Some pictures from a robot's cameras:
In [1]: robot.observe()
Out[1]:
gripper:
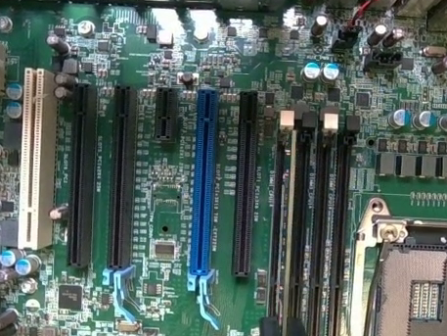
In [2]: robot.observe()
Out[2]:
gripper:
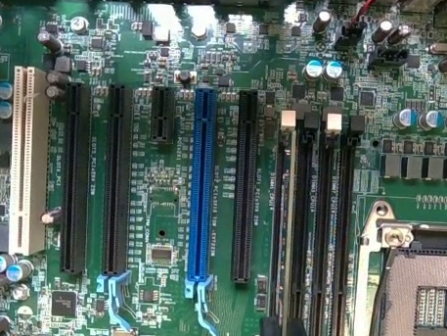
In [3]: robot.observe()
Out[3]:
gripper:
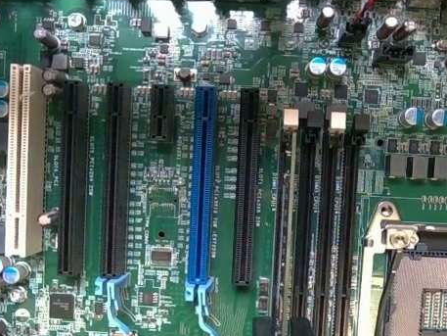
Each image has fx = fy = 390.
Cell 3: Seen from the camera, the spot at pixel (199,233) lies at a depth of 179 mm.
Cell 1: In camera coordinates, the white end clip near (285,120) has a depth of 177 mm.
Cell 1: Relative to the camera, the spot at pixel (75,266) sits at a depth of 193 mm.
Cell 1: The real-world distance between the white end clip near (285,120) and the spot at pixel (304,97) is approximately 26 mm.
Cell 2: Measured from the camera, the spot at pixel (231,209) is 189 mm away.
